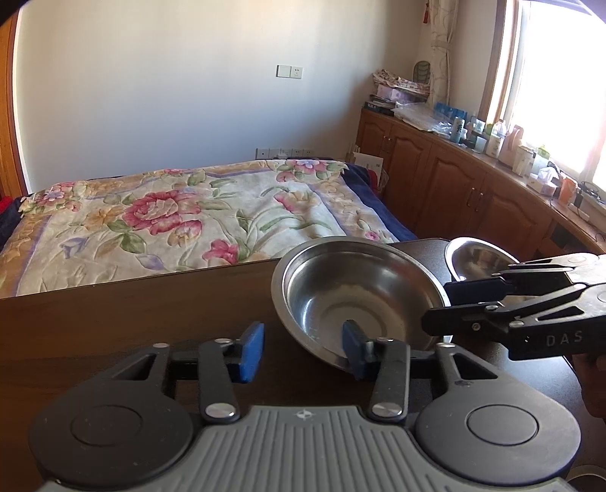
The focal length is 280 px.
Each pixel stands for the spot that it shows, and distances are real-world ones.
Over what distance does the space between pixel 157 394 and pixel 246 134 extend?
6.371 feet

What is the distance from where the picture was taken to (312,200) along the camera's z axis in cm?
97.5

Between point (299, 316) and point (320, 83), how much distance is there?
1.955 m

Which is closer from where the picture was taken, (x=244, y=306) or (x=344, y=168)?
(x=244, y=306)

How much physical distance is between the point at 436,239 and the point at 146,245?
68.7 cm

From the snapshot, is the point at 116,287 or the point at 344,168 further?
the point at 344,168

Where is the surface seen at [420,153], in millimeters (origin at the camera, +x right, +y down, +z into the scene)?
(666, -642, 1452)

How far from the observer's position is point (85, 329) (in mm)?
172

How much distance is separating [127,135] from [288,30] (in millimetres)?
1233

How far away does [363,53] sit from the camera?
1.589 m

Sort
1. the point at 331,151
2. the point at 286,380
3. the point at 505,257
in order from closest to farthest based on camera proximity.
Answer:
the point at 286,380 → the point at 505,257 → the point at 331,151

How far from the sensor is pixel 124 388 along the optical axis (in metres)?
0.059

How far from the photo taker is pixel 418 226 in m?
1.584

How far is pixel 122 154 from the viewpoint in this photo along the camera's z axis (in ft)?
4.823

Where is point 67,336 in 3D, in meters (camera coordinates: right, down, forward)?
(-0.192, 0.058, 0.162)

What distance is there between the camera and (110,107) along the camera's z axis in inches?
49.01

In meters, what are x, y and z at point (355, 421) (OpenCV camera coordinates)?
(0.011, 0.035, 0.056)

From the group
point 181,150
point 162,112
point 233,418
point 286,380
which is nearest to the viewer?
point 233,418

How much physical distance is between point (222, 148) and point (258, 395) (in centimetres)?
186.8

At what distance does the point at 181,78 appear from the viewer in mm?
1334

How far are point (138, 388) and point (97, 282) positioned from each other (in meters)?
0.670

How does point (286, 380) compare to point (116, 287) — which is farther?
point (116, 287)

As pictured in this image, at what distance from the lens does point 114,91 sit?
1191 mm
